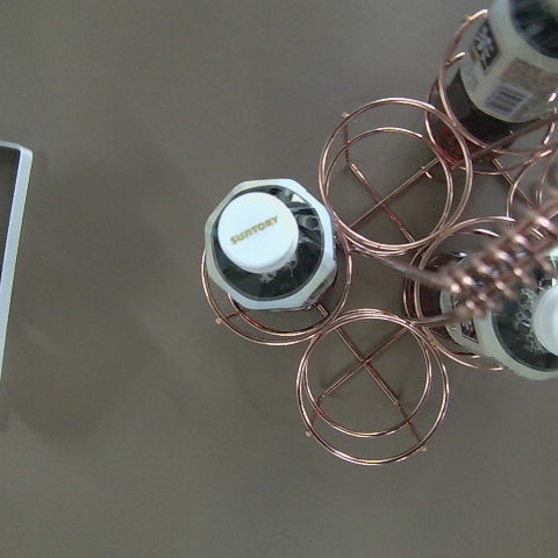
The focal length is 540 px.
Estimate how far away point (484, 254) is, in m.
0.242
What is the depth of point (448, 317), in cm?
28.4
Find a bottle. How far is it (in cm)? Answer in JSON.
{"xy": [271, 258], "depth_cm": 23.5}
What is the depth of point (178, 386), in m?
0.417
